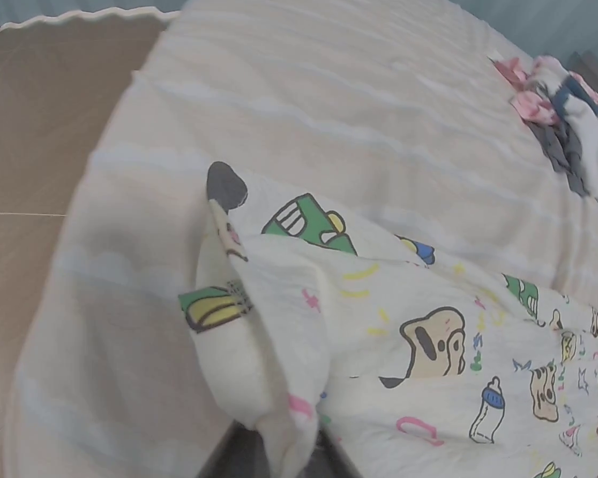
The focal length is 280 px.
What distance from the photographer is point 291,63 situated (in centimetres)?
24.1

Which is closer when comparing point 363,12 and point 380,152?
point 380,152

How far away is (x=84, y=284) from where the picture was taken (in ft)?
0.387

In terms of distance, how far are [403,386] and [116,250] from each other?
15.5 centimetres

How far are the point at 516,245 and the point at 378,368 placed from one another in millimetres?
214

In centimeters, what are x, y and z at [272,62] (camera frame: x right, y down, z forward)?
(-2.3, -16.6, 23.5)

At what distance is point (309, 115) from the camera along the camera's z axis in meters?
0.212

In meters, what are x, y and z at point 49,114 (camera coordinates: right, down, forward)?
(-0.745, -0.391, 0.609)

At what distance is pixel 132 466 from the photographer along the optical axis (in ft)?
0.282

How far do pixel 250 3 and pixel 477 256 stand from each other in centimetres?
38.6

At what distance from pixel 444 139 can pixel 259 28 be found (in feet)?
0.752

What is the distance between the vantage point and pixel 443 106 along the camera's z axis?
0.289 m

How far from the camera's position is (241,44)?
239 mm

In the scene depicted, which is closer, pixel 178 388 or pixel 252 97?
pixel 178 388

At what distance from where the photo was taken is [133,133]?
167mm

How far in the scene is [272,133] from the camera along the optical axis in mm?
193

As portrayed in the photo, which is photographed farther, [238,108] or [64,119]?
[64,119]

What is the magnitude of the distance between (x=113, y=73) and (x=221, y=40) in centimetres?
82.8

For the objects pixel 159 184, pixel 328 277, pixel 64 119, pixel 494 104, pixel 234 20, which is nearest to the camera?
pixel 328 277

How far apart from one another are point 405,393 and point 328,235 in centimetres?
7.7

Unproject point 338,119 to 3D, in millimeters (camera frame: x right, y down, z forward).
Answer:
(33, -99, 220)

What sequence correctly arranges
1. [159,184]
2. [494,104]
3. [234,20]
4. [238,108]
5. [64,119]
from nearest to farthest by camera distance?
[159,184], [238,108], [234,20], [494,104], [64,119]

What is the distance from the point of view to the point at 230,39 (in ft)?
0.783
